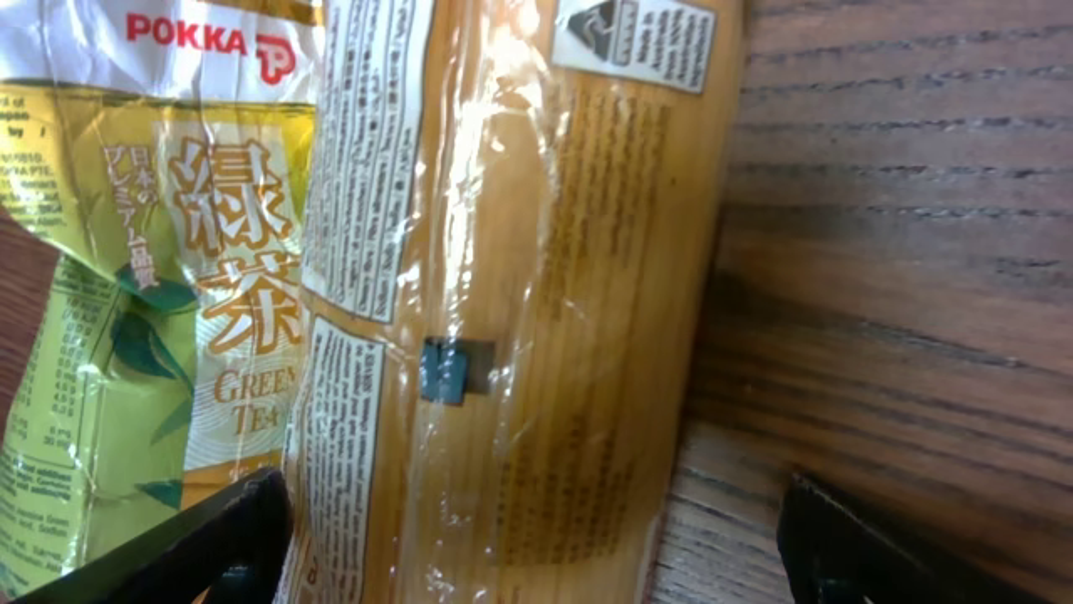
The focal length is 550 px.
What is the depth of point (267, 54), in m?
0.108
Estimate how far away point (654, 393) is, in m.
0.087
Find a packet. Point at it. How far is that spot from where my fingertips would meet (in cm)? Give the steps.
Where the fingertips would meet: at (530, 499), depth ~ 9.5 cm
Packet: at (523, 116), depth ~ 7.3 cm
Forward = object depth - fingertip depth = 7.3 - 9.5 = -2.2 cm
Right of the fingertips ~ -0.1 cm
Down from the fingertips ~ -5.9 cm
Distance = sqrt(forward**2 + right**2 + down**2) = sqrt((-2.2)**2 + (-0.1)**2 + (-5.9)**2) = 6.3 cm
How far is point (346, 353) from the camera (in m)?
0.083
